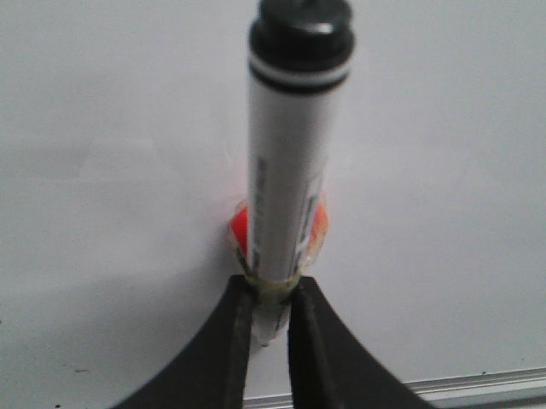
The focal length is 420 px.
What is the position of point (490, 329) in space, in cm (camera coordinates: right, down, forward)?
(9.3, 6.1, 18.2)

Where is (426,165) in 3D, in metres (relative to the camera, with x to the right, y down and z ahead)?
(0.049, -0.007, 0.136)

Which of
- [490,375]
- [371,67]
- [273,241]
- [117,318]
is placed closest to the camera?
[273,241]

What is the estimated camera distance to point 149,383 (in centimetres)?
6.7

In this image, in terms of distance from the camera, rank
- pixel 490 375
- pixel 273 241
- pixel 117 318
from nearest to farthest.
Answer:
pixel 273 241 < pixel 117 318 < pixel 490 375

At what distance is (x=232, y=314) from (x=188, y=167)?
0.047 m

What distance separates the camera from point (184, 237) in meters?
0.129

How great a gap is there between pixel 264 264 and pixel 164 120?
0.047 m

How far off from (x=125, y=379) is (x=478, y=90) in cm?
15.9

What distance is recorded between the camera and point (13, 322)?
138mm

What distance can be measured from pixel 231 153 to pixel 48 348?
0.097 metres

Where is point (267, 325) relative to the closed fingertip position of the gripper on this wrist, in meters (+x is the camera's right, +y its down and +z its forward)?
(-0.001, 0.008, 0.009)

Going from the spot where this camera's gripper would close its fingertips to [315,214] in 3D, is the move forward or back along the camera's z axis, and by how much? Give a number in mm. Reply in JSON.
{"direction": "forward", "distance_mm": 18}

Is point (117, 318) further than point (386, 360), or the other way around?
point (386, 360)

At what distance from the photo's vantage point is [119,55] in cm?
10.3

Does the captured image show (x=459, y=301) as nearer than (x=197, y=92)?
No

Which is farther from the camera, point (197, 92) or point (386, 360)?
point (386, 360)

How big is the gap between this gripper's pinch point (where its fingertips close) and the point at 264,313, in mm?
3

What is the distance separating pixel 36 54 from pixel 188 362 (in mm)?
79

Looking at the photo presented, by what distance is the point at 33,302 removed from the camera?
0.134 meters

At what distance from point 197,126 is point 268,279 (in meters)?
0.045

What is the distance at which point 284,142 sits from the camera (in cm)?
7.0

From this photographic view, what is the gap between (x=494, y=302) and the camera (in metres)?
0.173

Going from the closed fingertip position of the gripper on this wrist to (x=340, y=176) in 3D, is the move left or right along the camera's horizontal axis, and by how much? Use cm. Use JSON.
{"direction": "right", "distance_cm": 2.2}

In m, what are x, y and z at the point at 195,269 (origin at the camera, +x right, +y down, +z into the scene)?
(-0.025, 0.027, 0.137)

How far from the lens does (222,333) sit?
3.27 inches

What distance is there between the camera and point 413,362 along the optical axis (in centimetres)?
18.6
